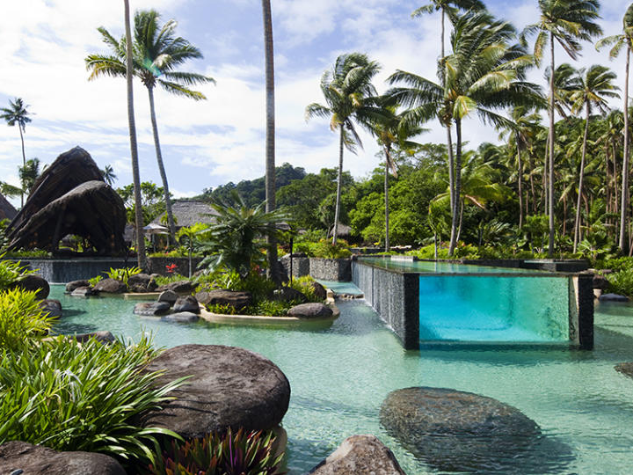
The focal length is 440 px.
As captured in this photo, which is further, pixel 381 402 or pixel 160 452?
pixel 381 402

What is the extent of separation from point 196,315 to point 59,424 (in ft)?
28.9

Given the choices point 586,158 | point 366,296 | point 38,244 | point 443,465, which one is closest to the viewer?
point 443,465

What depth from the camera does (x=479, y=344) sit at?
27.7 ft

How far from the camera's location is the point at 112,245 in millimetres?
26163

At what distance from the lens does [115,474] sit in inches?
93.9

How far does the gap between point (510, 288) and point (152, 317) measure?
9000 mm

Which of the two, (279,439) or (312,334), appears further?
(312,334)

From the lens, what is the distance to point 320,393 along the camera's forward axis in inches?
227

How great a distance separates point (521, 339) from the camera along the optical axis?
9.62 meters

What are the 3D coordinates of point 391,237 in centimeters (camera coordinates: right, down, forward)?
(649, -3, 3804)

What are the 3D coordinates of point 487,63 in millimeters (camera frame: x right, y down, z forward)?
(7991, -8100, 20569)

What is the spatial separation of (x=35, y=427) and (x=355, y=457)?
207cm

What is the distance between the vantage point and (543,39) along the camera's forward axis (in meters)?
24.3

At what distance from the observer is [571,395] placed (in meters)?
5.66

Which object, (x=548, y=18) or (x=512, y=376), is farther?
(x=548, y=18)

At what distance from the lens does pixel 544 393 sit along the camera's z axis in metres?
5.74

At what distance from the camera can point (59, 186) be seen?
26.2 metres

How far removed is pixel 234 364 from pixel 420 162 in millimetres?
49300

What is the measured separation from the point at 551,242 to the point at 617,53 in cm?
1073

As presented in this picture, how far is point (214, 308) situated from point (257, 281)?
4.81 feet

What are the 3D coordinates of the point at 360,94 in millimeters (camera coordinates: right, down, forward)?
(2566, -8376, 25954)

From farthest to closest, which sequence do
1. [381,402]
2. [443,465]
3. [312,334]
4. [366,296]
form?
[366,296], [312,334], [381,402], [443,465]
